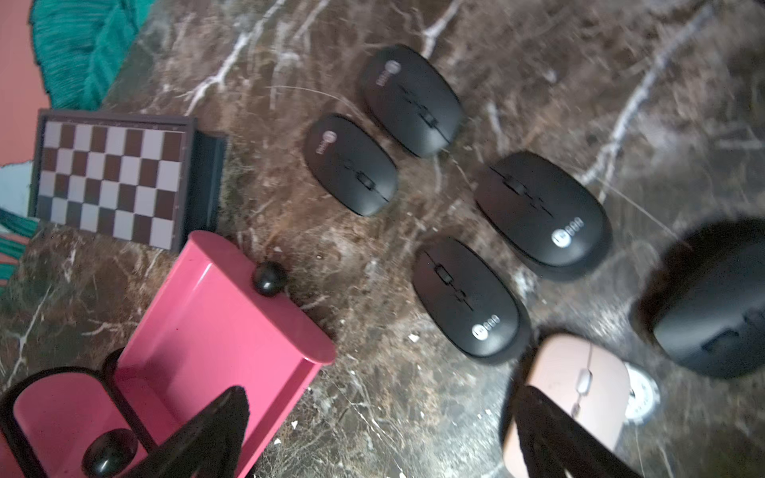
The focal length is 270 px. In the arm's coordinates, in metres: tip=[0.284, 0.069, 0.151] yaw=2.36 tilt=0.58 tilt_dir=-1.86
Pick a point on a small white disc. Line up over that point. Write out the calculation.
Small white disc: pixel (640, 396)
Going straight down, the gripper lands at: (430, 316)
Offset right in the image ≈ 0.148 m
Offset up in the image ≈ -0.044 m
Image right, in the arm's axes = (cos(yaw), sin(yaw)) = (cos(2.36), sin(2.36)) = (-0.710, 0.704)
Image up, in the arm's axes = (-sin(yaw), cos(yaw)) = (-0.704, -0.710)
Move = offset right · image right + offset up · image up = 0.148 · (-0.710, 0.704) + (-0.044) · (-0.704, -0.710) = (-0.074, 0.135) m
Target = tip + move = (0.284, 0.069) + (-0.074, 0.135) = (0.210, 0.204) m
Distance to move = √((-0.074)² + 0.135²) = 0.154 m
Lined up to begin with (within 0.02 m)? 0.154 ≥ 0.02, so no
